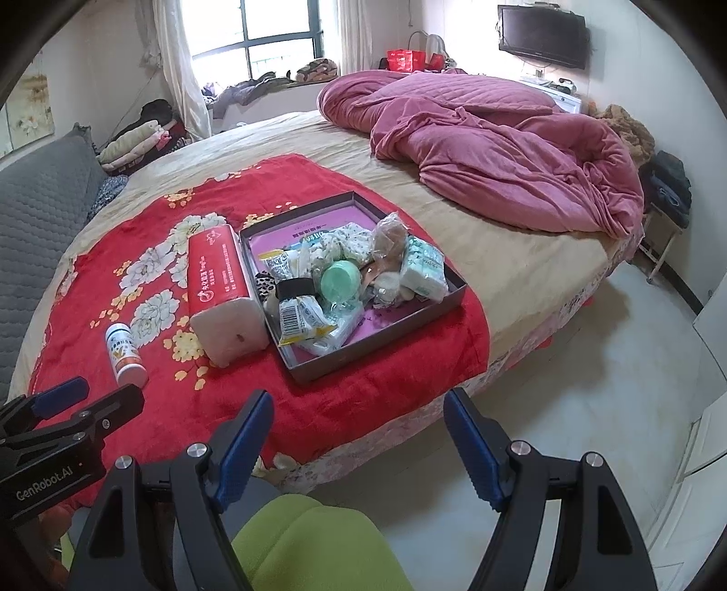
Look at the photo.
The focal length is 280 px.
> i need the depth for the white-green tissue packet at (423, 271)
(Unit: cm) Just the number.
28.2
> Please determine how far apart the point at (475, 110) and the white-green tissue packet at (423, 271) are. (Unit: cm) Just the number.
68.3
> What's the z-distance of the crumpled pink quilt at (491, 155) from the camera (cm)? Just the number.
44.2
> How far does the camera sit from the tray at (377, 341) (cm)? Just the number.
29.4
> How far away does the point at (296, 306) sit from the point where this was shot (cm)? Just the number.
27.3
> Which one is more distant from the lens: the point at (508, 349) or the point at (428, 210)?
point at (428, 210)
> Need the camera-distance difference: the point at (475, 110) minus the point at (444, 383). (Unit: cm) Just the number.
27.7
